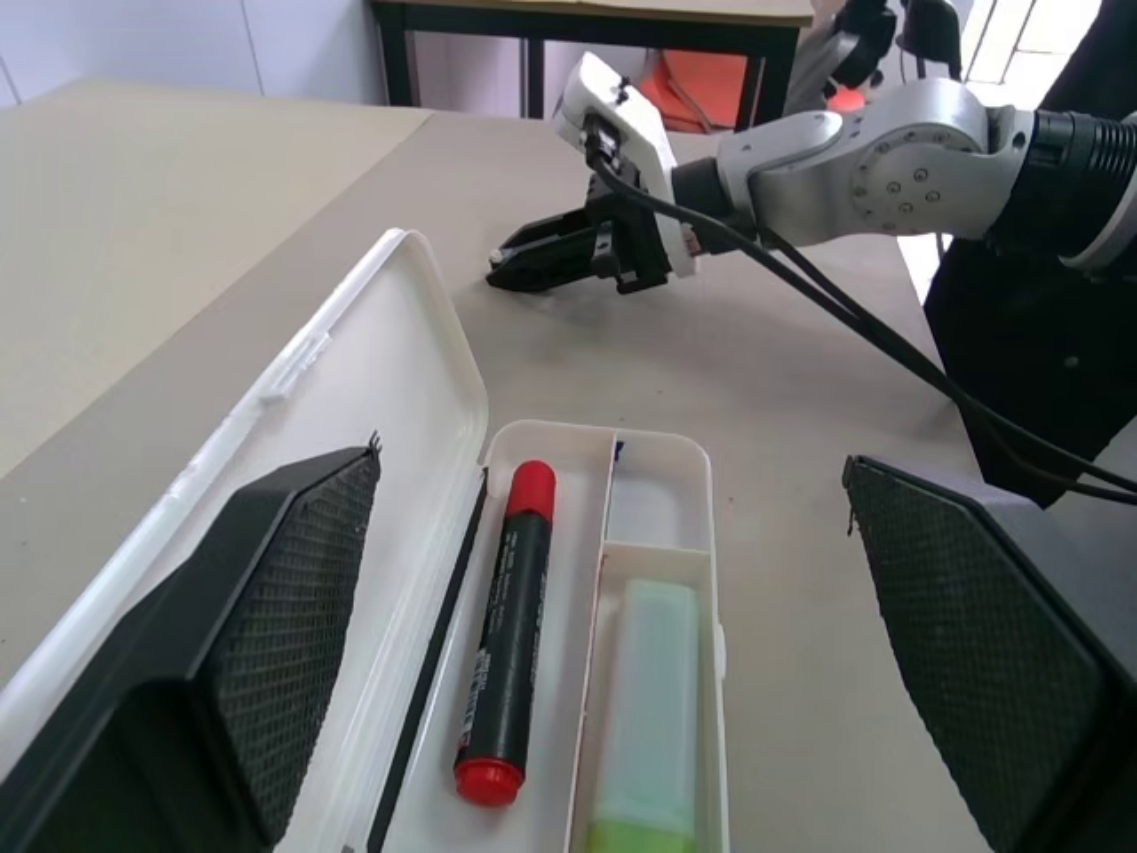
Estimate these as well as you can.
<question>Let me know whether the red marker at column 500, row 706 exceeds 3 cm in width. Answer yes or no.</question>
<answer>No</answer>
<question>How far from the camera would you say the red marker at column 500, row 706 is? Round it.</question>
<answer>~19 cm</answer>
